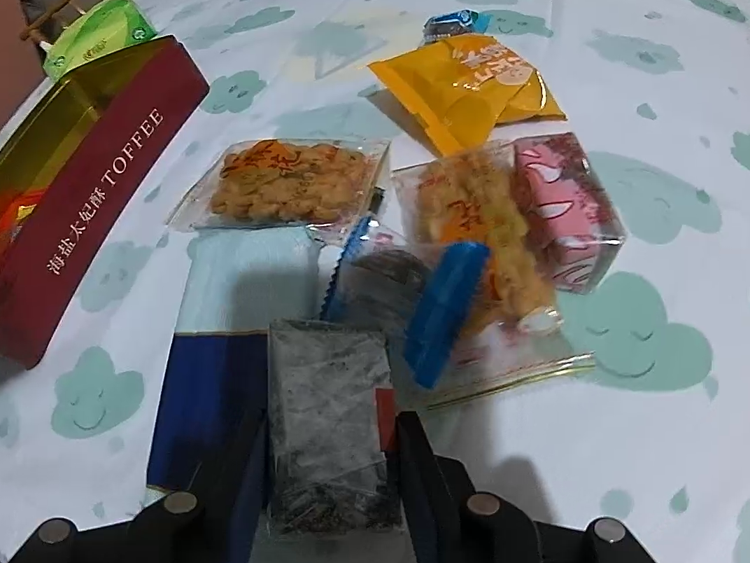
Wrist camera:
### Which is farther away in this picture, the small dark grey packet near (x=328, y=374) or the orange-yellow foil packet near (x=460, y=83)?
the orange-yellow foil packet

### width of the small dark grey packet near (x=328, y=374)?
~2.5 cm

